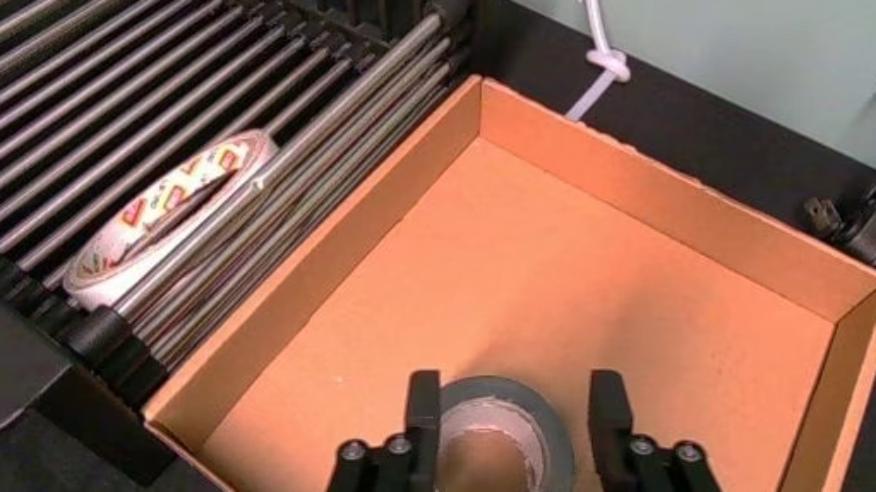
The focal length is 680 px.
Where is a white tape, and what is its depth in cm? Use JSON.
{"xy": [174, 204], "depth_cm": 29.5}
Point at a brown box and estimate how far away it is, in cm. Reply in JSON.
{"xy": [520, 247], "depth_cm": 30.8}
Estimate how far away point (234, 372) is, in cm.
24.7
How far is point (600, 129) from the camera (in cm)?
35.7
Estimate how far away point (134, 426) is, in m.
0.214
